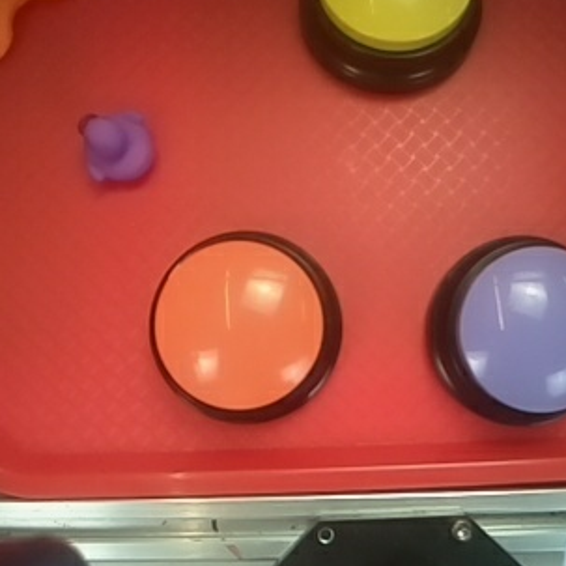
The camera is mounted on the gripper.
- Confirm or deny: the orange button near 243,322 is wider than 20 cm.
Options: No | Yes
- No
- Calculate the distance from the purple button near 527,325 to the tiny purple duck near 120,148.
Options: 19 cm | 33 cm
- 19 cm
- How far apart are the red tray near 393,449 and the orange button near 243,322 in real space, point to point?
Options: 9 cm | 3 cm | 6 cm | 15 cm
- 9 cm
